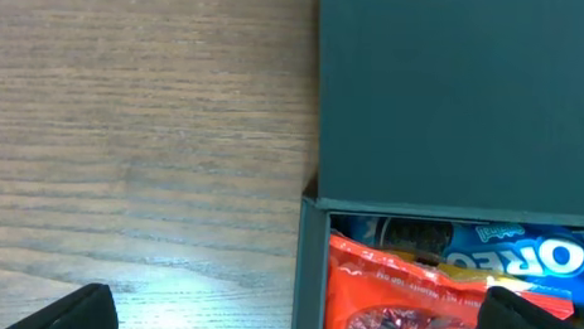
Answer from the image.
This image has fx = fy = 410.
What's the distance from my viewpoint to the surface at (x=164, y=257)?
approximately 25.7 centimeters
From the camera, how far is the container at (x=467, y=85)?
approximately 21.7 centimeters
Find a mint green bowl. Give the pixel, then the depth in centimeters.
mint green bowl not found
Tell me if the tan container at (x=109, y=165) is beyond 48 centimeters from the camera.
tan container not found
